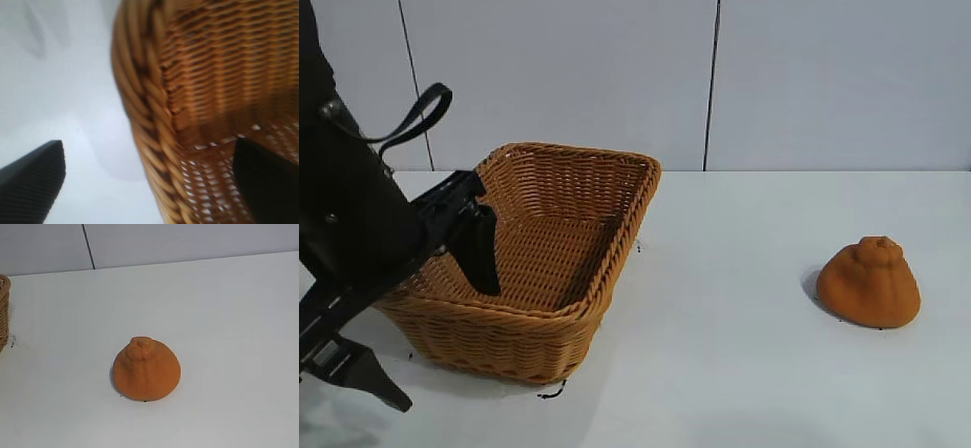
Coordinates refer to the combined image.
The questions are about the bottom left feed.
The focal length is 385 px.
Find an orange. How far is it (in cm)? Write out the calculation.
Position in the image: (146, 369)
Edge pixels: (116, 356), (176, 386)
Size in pixels = sqrt((176 - 116)**2 + (386 - 356)**2) = 67 px
Real size ~ 9.2 cm
Depth = focal length * real size / size in pixels = 385 * 9.2 / 67 = 52.9 cm
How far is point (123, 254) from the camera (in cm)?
73.8
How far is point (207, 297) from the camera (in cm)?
67.3
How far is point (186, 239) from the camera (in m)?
0.715
